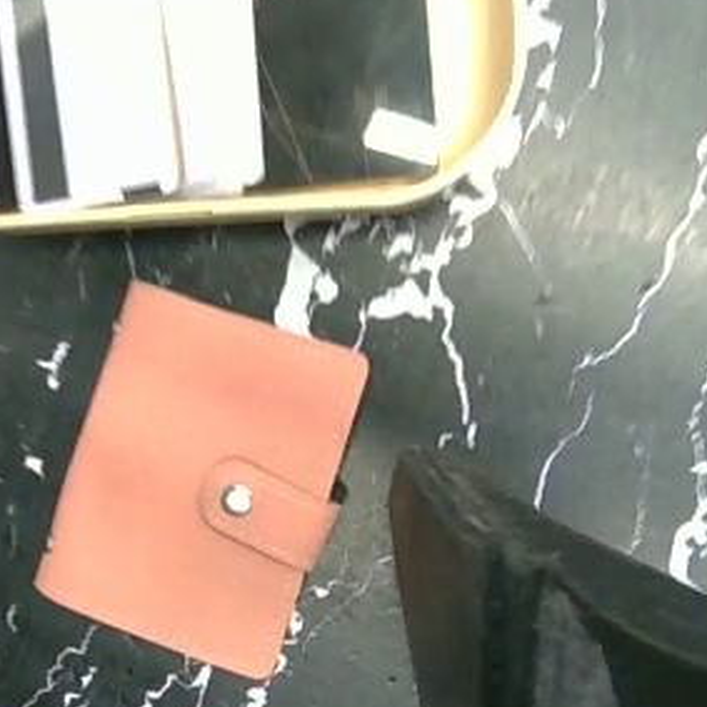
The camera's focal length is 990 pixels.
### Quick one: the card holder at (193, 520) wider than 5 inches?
nope

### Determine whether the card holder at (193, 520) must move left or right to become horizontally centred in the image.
right

